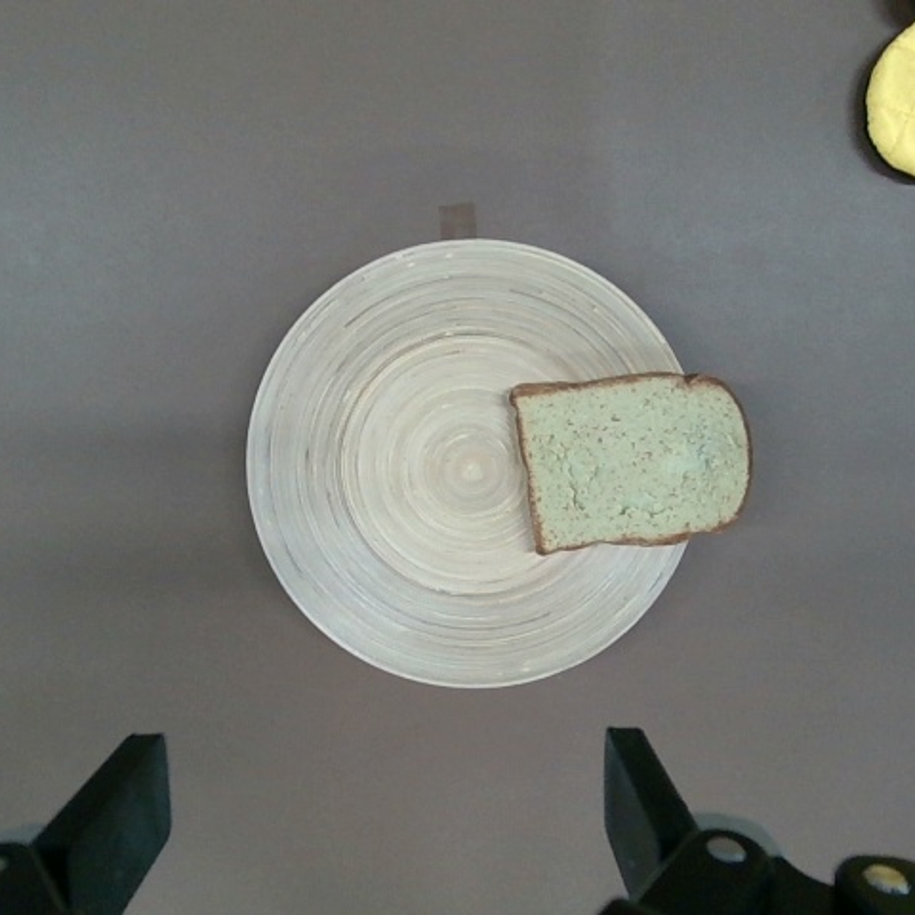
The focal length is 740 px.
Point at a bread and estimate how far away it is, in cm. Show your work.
Position in the image: (635, 458)
Endpoints: (527, 470), (749, 450)
Size in pixels = sqrt((749 - 527)^2 + (470 - 450)^2) = 223 px
Actual size ≈ 13.8 cm
Depth = focal length * actual size / size in pixels = 740 * 13.8 / 223 = 45.8 cm
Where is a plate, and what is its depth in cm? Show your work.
Position in the image: (386, 471)
Endpoints: (459, 241), (468, 685)
Size in pixels = sqrt((468 - 459)^2 + (685 - 241)^2) = 444 px
Actual size ≈ 30.1 cm
Depth = focal length * actual size / size in pixels = 740 * 30.1 / 444 = 50.2 cm
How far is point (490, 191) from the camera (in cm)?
49.4
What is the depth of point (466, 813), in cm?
57.9
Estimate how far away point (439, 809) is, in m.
0.579
